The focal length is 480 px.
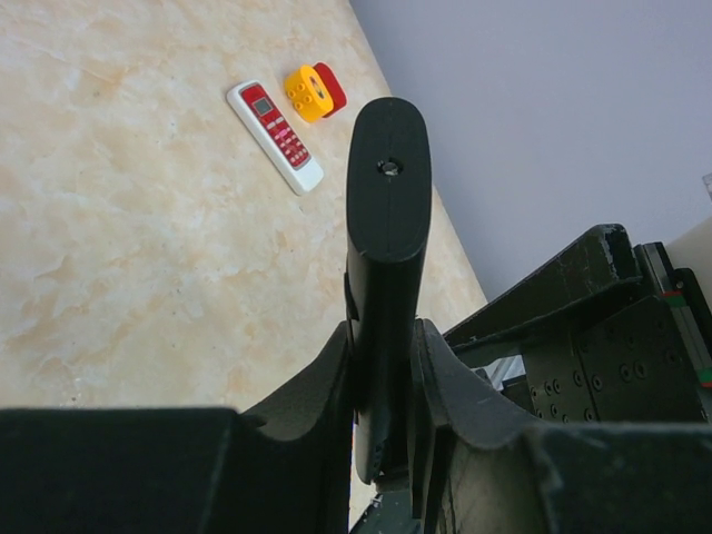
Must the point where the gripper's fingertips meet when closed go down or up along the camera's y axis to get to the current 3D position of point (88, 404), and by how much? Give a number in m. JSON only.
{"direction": "down", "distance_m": 0.069}

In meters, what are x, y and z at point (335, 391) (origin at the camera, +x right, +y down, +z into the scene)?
(-0.004, 0.024, 0.093)

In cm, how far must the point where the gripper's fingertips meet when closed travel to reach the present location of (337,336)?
2.5

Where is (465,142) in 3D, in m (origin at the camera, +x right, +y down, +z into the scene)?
(0.200, -0.226, 0.863)

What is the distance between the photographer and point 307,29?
699mm

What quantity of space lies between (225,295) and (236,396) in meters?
0.088

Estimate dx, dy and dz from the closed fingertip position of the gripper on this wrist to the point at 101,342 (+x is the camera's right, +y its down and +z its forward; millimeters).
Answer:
(-183, 32, 190)

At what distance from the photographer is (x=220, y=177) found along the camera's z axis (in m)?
0.473

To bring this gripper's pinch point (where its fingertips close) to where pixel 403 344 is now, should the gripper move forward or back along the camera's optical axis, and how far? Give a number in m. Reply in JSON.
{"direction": "back", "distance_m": 0.052}

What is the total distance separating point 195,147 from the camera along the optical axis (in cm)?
46.1

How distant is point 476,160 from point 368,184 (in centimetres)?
82.9

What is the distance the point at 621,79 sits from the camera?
0.711 m

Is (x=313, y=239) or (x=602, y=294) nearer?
(x=602, y=294)

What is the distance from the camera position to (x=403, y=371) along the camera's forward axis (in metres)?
0.106

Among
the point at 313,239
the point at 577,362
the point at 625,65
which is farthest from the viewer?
the point at 625,65

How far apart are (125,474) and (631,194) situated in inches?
33.85

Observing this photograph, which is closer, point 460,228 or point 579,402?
point 579,402

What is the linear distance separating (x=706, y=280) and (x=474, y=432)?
11.5 centimetres

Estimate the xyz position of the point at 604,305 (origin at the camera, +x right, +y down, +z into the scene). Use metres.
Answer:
(0.086, 0.013, 0.160)

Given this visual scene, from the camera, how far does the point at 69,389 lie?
1.031 ft

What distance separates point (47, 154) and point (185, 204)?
107 millimetres

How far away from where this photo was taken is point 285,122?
1.818 feet

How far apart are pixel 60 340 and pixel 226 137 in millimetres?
259

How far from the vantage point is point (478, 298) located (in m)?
0.844

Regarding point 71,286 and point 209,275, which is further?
point 209,275

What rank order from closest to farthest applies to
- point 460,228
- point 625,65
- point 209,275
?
point 209,275 → point 625,65 → point 460,228

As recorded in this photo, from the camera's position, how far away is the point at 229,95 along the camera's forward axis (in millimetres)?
514
